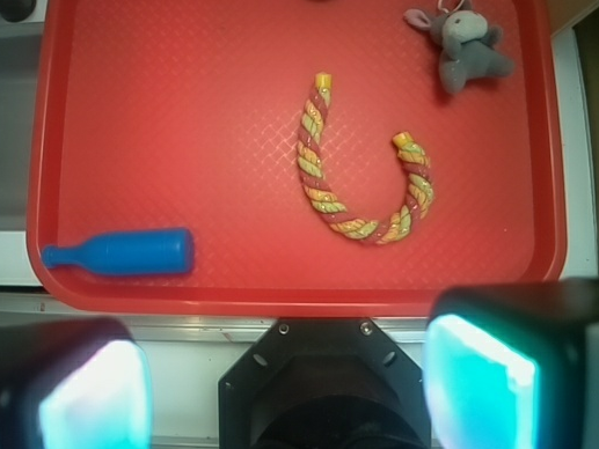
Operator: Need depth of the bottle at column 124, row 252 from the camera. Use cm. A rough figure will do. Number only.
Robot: 26
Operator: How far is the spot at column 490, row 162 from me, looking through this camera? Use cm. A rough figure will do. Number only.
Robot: 29
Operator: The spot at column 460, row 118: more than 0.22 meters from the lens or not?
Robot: yes
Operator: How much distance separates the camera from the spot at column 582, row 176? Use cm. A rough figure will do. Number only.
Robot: 30
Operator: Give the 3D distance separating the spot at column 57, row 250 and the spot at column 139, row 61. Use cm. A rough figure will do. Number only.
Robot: 16
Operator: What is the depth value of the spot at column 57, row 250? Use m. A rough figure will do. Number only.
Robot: 0.27
